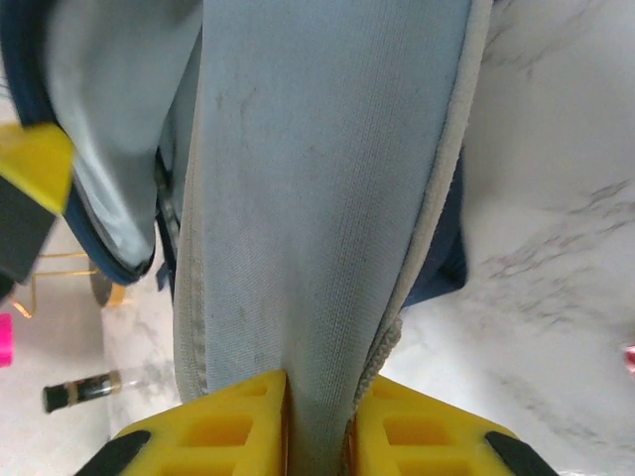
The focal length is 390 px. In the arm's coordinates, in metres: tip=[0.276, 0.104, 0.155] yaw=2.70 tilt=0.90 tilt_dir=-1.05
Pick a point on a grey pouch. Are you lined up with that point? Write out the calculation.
Grey pouch: pixel (317, 197)
Going straight down, the gripper lands at: (531, 320)
Offset right in the picture ≈ 0.009 m (measured parallel to the ground, though from here the point appears left of the landing spot)
Offset up in the picture ≈ 0.044 m
Picture right, in the arm's axes = (cos(yaw), sin(yaw)) = (cos(2.70), sin(2.70)) = (-0.904, 0.427)
Picture up, in the arm's axes = (-sin(yaw), cos(yaw)) = (-0.427, -0.904)
Move = offset right × picture right + offset up × picture up = 0.009 × (-0.904, 0.427) + 0.044 × (-0.427, -0.904) = (-0.027, -0.036) m
New position = tip + move = (0.276, 0.104) + (-0.027, -0.036) = (0.249, 0.068) m
Distance to move = √((-0.027)² + (-0.036)²) = 0.045 m
Lined up (within 0.02 m)? 0.045 ≥ 0.02, so no
